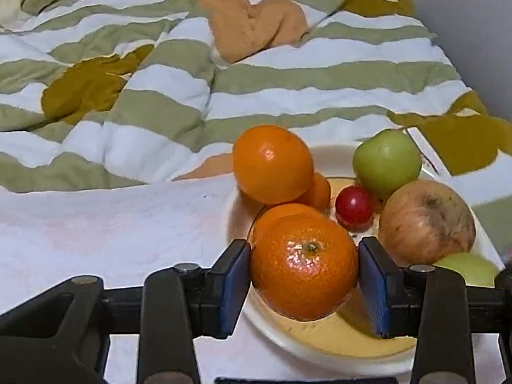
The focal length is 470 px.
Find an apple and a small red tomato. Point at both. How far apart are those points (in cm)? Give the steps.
Apple: at (387, 161), depth ≈ 35.0 cm
Small red tomato: at (353, 206), depth ≈ 35.7 cm
Offset in the image plane ≈ 4.3 cm
Depth offset = 35.7 - 35.0 = 0.7 cm
Total distance = sqrt(offset in the image plane^2 + depth offset^2) = sqrt(4.3^2 + 0.7^2) = 4.4 cm
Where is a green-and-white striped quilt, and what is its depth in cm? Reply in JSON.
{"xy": [57, 65], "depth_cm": 72.3}
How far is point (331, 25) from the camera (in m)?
0.954
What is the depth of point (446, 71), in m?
0.880
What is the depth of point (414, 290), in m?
0.113
